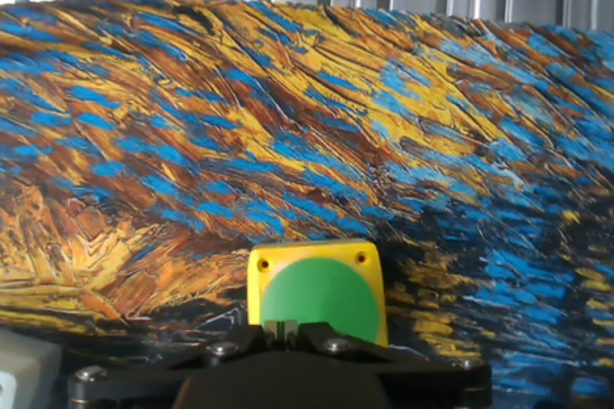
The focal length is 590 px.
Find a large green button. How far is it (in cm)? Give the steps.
Pixel: (318, 291)
Edge pixels: (268, 285), (374, 305)
Size in the image = sqrt((374 - 268)**2 + (305 - 285)**2) = 108 px
Real size ~ 5.4 cm
Distance from the camera = focal length * real size / size in the image = 590 * 5.4 / 108 = 29.5 cm
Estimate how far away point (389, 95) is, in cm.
39.3
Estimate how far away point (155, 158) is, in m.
0.387
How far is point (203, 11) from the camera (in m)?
0.389
